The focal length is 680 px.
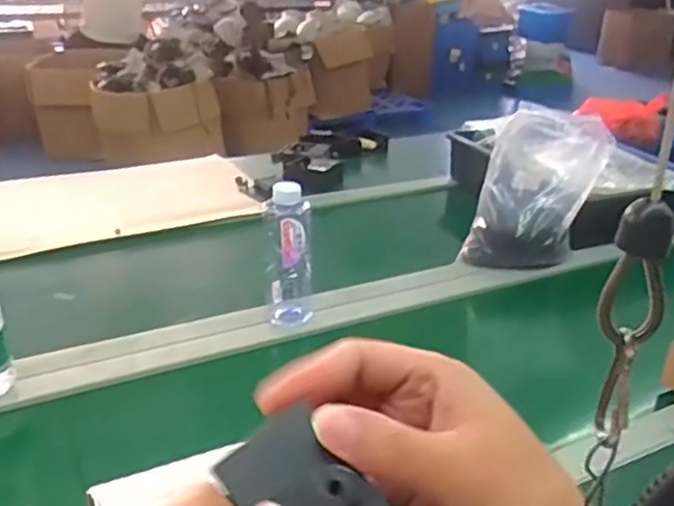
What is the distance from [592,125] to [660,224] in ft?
2.924

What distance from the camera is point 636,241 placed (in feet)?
0.600

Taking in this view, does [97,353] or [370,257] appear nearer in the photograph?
[97,353]

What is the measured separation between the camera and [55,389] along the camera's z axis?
28.15 inches

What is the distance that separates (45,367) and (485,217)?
0.611 meters

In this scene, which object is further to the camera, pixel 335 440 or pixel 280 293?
pixel 280 293

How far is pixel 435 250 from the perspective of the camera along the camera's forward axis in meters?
1.506

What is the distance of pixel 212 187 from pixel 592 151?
0.716 metres

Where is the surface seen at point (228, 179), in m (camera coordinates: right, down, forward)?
(-0.215, -0.144, 1.358)

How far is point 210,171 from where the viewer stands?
1392 mm

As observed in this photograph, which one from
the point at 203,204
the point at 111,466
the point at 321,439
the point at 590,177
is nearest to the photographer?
the point at 321,439

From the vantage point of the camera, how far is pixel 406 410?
0.894ft

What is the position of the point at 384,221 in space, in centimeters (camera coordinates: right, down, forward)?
(10.8, -7.1, 153.8)

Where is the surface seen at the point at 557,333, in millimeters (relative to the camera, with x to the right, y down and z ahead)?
(330, 120, 1005)

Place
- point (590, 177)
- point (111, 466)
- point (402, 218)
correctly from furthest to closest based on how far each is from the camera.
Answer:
point (402, 218) → point (590, 177) → point (111, 466)

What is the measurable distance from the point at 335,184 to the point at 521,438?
114.4cm

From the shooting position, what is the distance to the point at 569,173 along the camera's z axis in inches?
39.29

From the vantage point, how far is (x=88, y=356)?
0.770 m

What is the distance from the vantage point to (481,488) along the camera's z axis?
0.234 metres

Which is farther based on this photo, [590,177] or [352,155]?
[352,155]

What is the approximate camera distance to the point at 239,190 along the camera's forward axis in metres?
1.325

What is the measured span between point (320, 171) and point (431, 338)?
414 millimetres

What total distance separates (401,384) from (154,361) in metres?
0.530
